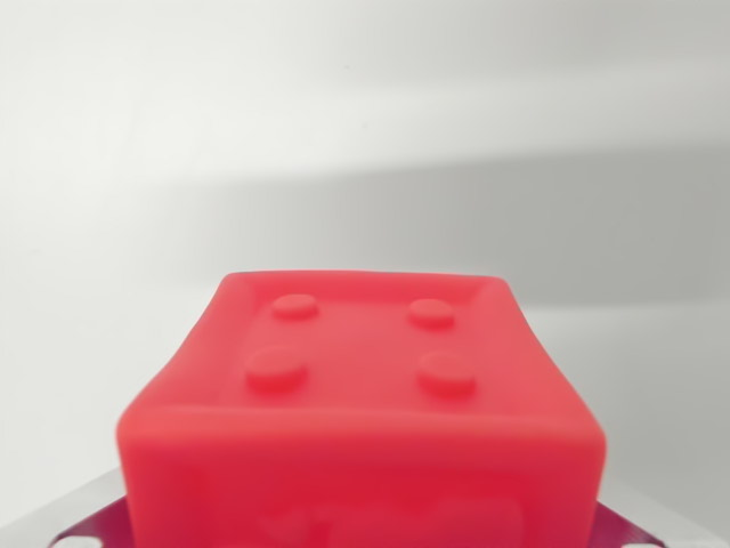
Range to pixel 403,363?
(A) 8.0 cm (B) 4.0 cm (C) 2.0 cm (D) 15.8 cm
A
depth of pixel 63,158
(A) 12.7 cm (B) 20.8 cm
B
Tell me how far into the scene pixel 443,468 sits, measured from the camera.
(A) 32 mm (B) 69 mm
B
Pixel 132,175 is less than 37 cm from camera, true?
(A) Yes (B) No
A
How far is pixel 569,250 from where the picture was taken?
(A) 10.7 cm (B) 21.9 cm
B
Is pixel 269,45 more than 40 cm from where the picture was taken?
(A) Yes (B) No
B
